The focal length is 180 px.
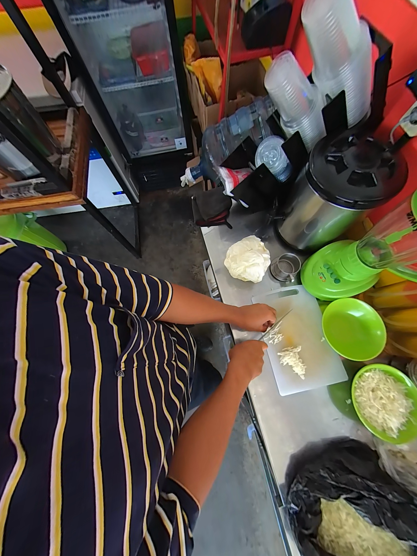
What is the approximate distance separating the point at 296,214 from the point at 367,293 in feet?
1.064

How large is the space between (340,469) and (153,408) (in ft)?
1.640

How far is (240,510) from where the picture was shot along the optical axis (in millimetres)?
1010

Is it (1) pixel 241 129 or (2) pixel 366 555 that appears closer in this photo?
(2) pixel 366 555

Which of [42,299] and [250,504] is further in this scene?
[250,504]

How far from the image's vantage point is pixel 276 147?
517 mm

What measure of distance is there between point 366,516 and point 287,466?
0.525 feet

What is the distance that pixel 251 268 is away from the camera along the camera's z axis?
0.548 metres

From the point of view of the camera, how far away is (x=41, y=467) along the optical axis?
0.466 ft

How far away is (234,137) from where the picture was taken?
770 millimetres

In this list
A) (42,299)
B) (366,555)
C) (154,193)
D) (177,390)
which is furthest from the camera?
(154,193)

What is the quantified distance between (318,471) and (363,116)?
888 millimetres

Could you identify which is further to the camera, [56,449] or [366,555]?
[366,555]

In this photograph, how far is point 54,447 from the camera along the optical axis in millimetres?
153

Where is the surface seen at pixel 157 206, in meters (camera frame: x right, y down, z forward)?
(-0.474, -0.668, 1.670)

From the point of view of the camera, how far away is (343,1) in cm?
26.8

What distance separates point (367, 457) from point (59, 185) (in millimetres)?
1375

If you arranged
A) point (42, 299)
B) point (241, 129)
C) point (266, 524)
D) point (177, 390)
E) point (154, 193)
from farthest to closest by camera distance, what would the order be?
point (154, 193) → point (266, 524) → point (241, 129) → point (177, 390) → point (42, 299)

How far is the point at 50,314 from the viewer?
19.3 centimetres

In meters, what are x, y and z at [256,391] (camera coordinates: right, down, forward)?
(0.141, 0.337, 0.527)

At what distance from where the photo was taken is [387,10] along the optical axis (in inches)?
16.15

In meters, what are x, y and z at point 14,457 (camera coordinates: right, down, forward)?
(-0.140, 0.129, 0.128)

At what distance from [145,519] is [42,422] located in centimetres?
16.8
